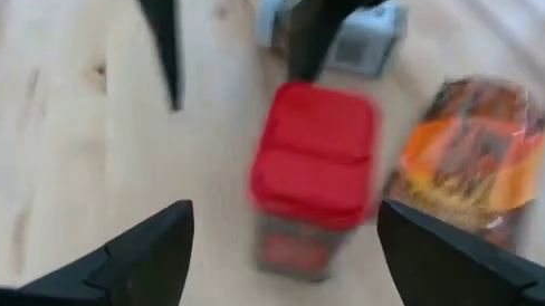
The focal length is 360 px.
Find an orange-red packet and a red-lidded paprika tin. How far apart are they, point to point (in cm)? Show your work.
Orange-red packet: pixel (466, 173), depth: about 22.0 cm
Red-lidded paprika tin: pixel (317, 158), depth: about 13.6 cm
Offset across the image: about 10.6 cm
Depth offset = 22.0 - 13.6 = 8.4 cm
Straight-line distance = sqrt(offset across the image^2 + depth offset^2) = sqrt(10.6^2 + 8.4^2) = 13.5 cm
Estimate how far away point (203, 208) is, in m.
0.218
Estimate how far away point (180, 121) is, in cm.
25.4
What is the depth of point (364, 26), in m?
0.253
